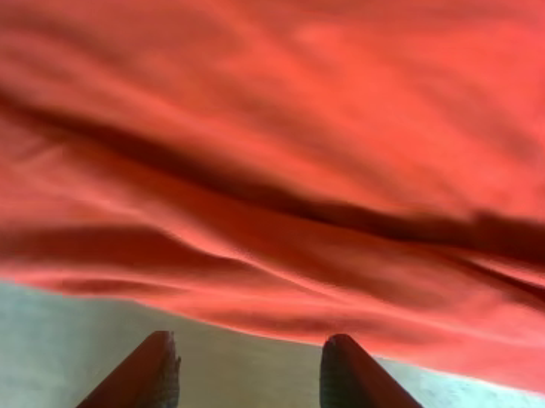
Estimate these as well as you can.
> Give me the depth of the fabric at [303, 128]. Use centimeters. No need to be exact.
20 centimeters
> Where do I need to move, side to side and up and down, to be pointing at the fabric, in centimeters? No need to be exact.
Right by 2 centimeters / up by 1 centimeter
